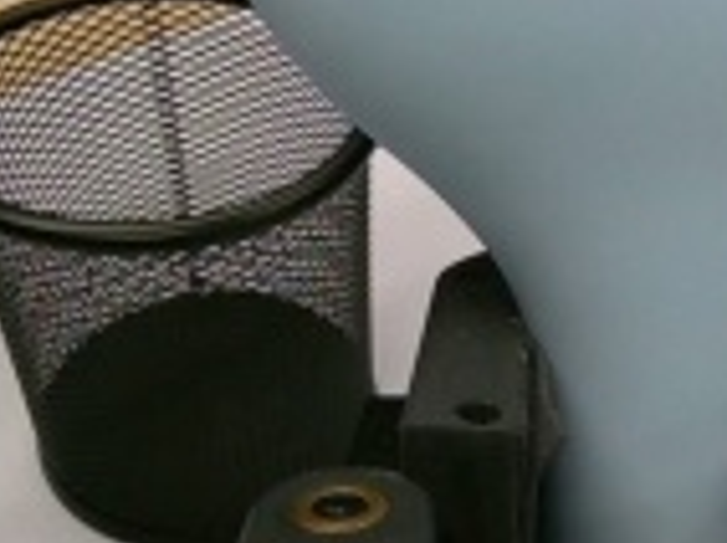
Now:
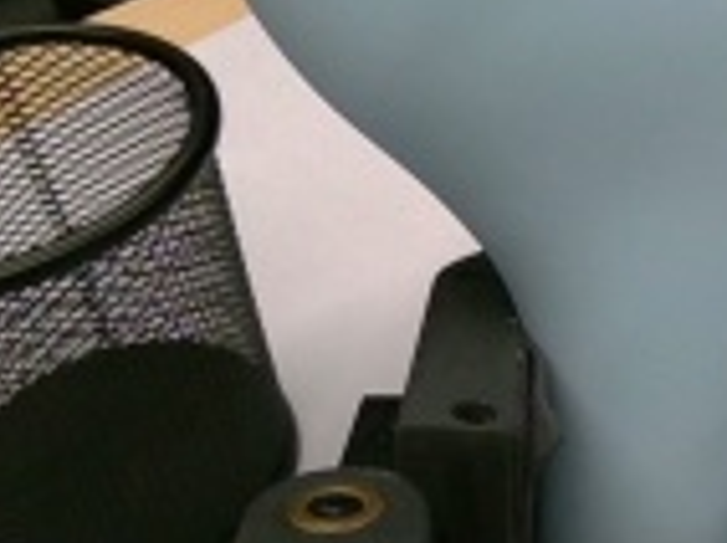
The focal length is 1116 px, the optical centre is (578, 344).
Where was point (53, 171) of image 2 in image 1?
[182, 125]
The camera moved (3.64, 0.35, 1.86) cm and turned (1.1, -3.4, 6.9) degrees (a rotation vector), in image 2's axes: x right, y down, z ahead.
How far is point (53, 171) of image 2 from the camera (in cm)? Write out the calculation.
Match in image 1: (182, 125)
Lens distortion: small
Without the rotation = (182, 125) rotated by (-1.1, 3.4, -6.9) degrees = (235, 195)
Disparity in x = 235 - 53 = 182 px
Pixels from centre = 235 - 578 = -343 px
Depth = (focal length * move right - pixels from centre * move ahead) / disparity = (1116 * 3.64 - (-343) * 1.86) / 182 = (4062.24 - (-637.98)) / 182 = 4700.22 / 182 = 25.8 cm
